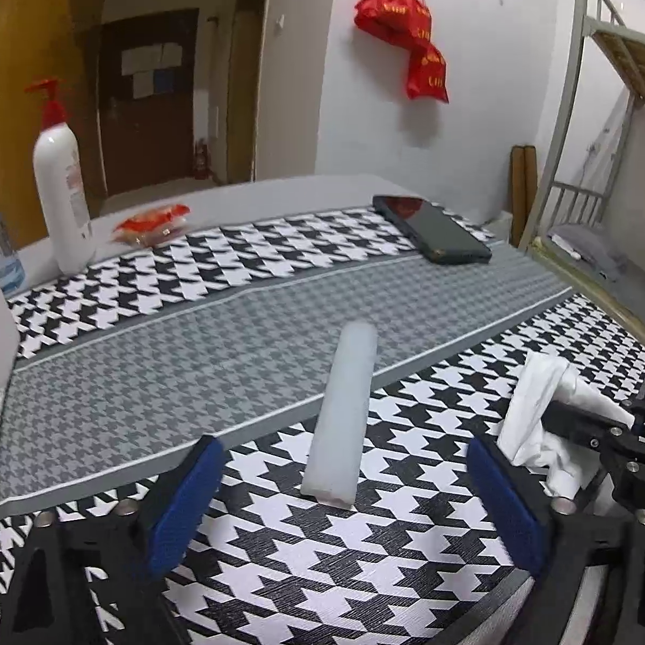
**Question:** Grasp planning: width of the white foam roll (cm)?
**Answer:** 2 centimeters.

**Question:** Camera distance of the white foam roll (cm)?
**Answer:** 13 centimeters.

